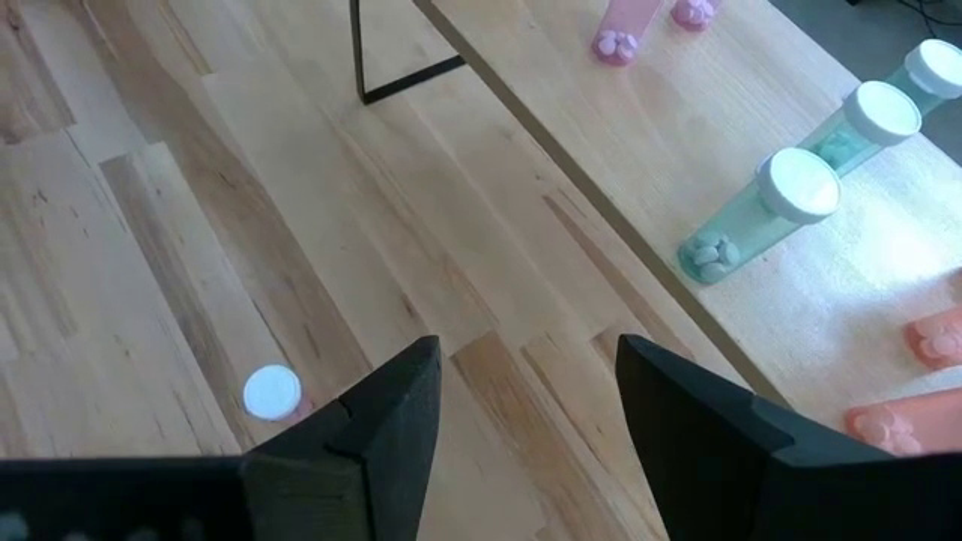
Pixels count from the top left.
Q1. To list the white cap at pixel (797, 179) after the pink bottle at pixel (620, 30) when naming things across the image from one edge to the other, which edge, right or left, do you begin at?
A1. Left

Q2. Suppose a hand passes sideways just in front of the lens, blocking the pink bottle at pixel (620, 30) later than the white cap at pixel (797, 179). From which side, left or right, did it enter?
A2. Right

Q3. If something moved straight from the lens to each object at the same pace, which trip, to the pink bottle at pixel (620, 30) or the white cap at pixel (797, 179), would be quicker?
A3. The white cap

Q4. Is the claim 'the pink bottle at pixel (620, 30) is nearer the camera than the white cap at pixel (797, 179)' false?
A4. Yes

